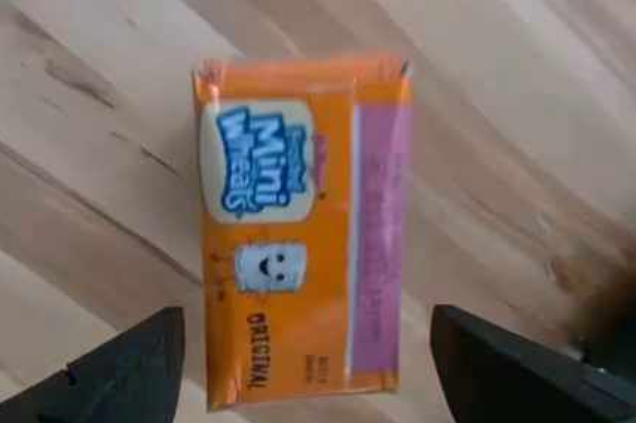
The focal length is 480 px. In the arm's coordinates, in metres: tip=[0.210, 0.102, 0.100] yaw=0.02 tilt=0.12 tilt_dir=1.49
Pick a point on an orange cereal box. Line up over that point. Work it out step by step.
Orange cereal box: pixel (300, 229)
Going straight down, the gripper lands at: (315, 324)
Offset right in the image ≈ -0.005 m
Offset up in the image ≈ 0.024 m
Image right, in the arm's axes = (cos(yaw), sin(yaw)) = (cos(0.02), sin(0.02)) = (1.000, 0.020)
Image up, in the arm's axes = (-sin(yaw), cos(yaw)) = (-0.020, 1.000)
Move = offset right * image right + offset up * image up = -0.005 * (1.000, 0.020) + 0.024 * (-0.020, 1.000) = (-0.005, 0.024) m
New position = tip + move = (0.210, 0.102) + (-0.005, 0.024) = (0.205, 0.126) m
Length of the move = sqrt((-0.005)^2 + 0.024^2) = 0.025 m
Lined up before moving (within 0.02 m)? 0.025 >= 0.02, so no
